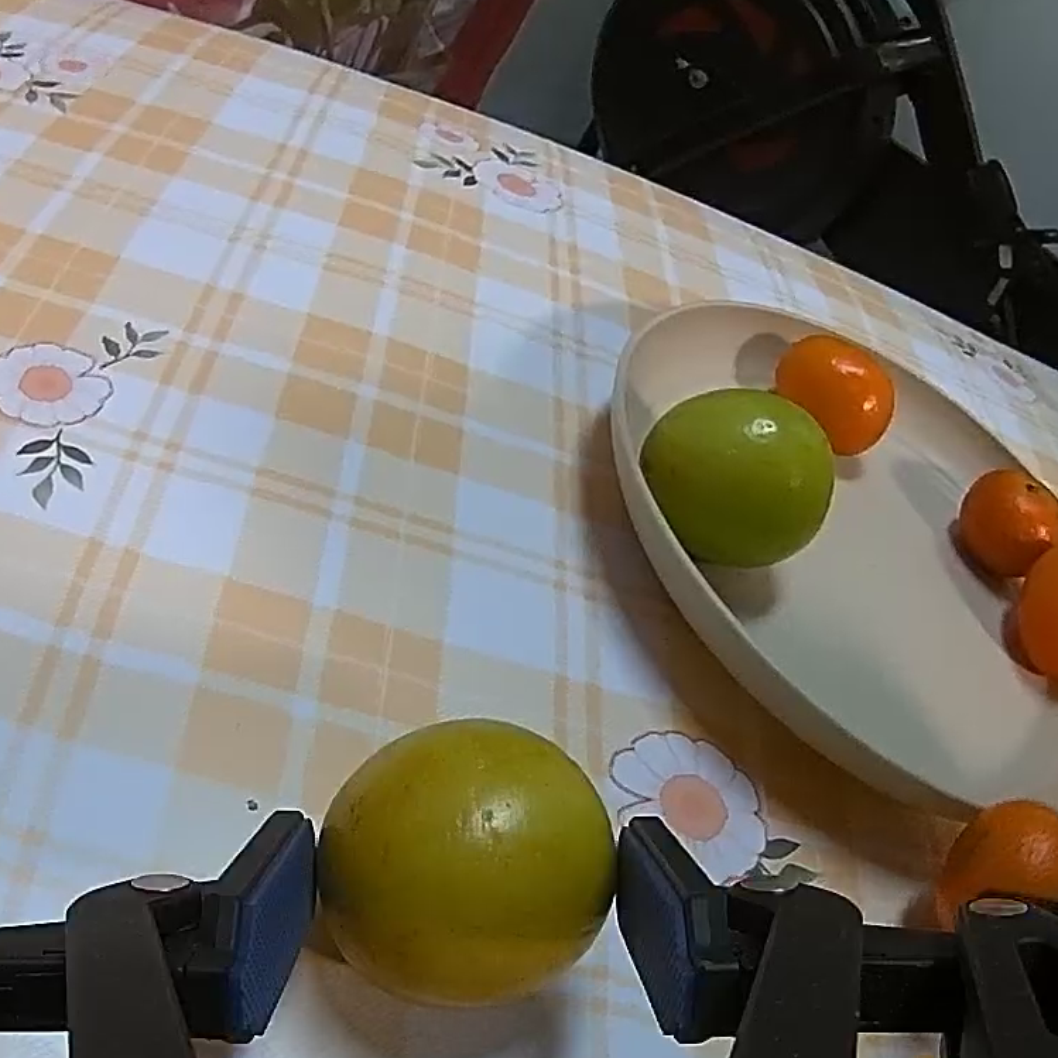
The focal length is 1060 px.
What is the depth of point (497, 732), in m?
0.154
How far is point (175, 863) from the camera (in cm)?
17.3
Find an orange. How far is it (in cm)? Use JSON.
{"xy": [838, 380], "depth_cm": 31.6}
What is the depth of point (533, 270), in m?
0.352
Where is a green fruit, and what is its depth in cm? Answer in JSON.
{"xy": [736, 469], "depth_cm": 24.4}
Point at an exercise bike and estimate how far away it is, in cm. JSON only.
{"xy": [760, 61], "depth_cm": 121.9}
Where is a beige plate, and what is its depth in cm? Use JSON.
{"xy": [870, 642], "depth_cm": 27.9}
